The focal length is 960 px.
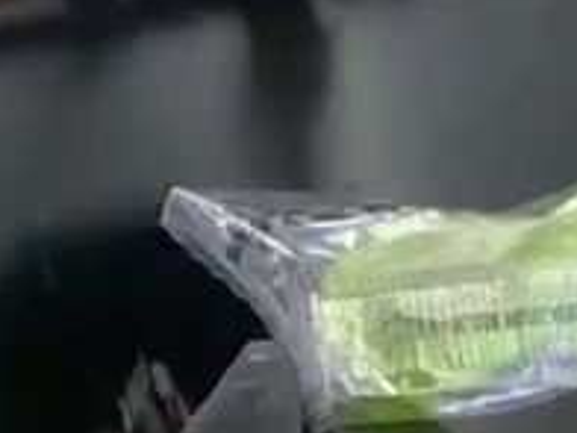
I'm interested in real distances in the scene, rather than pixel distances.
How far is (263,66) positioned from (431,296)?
57.5 cm

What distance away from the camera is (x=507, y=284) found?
0.097 m

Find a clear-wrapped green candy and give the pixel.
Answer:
(557,293)

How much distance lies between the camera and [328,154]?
59.5 cm

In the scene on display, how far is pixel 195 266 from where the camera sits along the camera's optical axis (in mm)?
407

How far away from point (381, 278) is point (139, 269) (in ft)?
1.053

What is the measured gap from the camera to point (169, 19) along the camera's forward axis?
709 millimetres

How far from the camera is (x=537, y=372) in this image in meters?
0.094

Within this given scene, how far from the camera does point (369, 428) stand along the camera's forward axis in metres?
0.083

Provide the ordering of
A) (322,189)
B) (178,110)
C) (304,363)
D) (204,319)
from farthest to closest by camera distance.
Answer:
(178,110) → (322,189) → (204,319) → (304,363)

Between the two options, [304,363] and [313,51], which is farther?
[313,51]

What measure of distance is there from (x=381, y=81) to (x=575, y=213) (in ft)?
1.781

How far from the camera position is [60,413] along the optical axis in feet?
1.399

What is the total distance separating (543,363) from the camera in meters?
0.095

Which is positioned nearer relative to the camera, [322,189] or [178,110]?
[322,189]

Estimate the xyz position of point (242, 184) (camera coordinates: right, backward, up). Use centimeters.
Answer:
(-2.9, -58.2, 2.0)

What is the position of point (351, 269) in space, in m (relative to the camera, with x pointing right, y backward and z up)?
(0.006, -0.098, -0.005)

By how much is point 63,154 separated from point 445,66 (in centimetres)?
25.7
